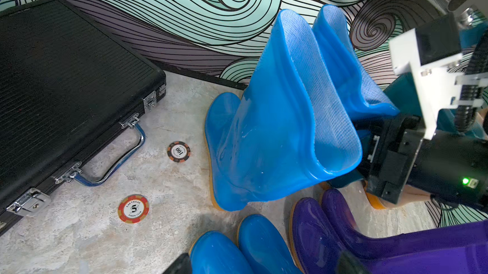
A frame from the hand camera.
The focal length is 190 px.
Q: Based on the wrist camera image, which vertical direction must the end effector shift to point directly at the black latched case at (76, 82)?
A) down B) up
B)
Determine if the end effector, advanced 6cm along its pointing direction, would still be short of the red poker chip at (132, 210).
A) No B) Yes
B)
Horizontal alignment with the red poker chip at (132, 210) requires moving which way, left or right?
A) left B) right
A)
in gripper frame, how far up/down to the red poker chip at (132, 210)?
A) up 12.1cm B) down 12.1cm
B)
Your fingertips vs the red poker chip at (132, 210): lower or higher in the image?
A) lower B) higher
A)
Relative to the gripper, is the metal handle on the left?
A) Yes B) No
A)
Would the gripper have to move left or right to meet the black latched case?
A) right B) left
B)
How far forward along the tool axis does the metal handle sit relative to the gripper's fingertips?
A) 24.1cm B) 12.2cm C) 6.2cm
A)
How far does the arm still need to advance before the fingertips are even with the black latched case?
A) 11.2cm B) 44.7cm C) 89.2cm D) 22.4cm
D)
